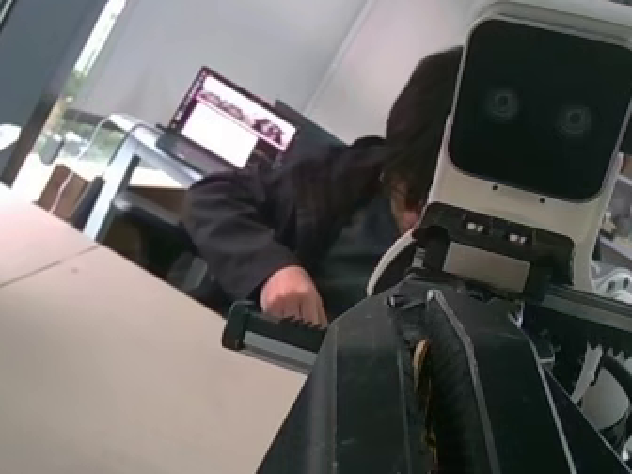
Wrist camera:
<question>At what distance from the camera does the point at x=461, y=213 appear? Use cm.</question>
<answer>18.8 cm</answer>
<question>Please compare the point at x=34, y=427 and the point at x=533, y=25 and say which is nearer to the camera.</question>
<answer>The point at x=533, y=25</answer>
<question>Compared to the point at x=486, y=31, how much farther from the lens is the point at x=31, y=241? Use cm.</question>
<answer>50.2 cm</answer>
